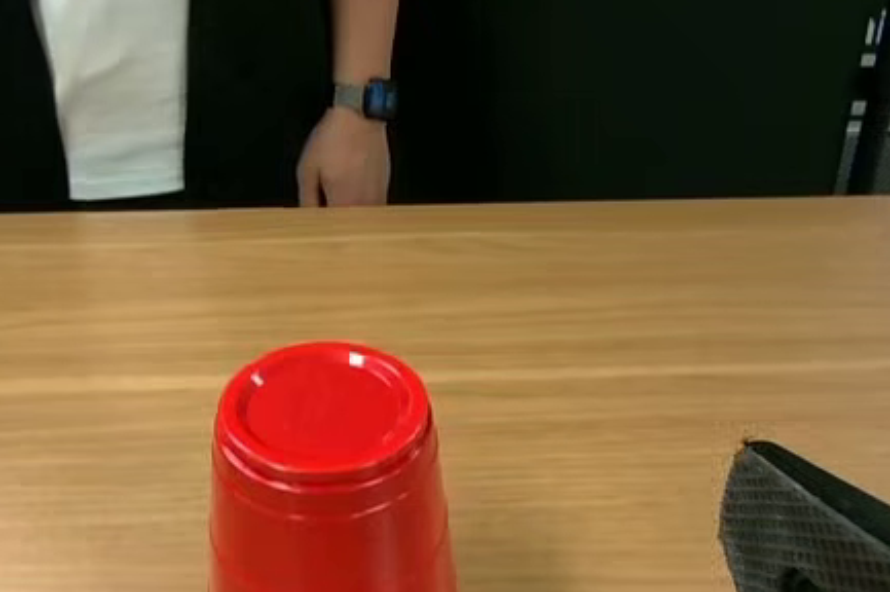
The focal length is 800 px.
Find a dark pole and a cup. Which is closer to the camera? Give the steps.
Dark pole: pixel (880, 114), depth ≈ 103.2 cm
Cup: pixel (334, 590), depth ≈ 21.4 cm
Depths: 21.4 < 103.2
Answer: cup
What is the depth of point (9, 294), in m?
0.53
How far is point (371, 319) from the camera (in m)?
0.49
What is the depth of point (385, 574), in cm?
21.7
